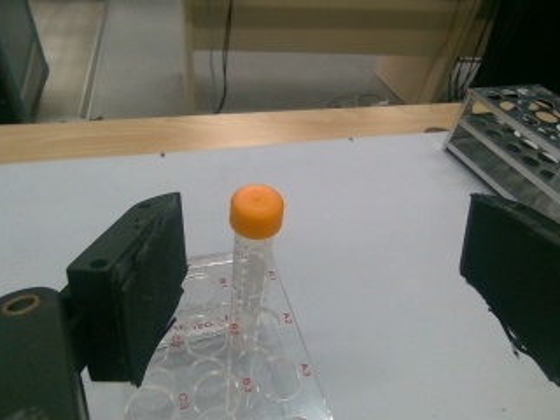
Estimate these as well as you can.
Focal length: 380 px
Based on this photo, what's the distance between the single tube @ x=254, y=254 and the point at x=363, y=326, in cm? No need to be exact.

13 cm

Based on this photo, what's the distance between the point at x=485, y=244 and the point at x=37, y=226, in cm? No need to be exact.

30 cm

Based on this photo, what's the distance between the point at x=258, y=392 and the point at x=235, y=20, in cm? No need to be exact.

145 cm

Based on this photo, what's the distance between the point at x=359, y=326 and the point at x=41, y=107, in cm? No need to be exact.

185 cm

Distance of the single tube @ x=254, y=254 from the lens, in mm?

157 mm

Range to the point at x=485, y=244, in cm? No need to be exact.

9 cm

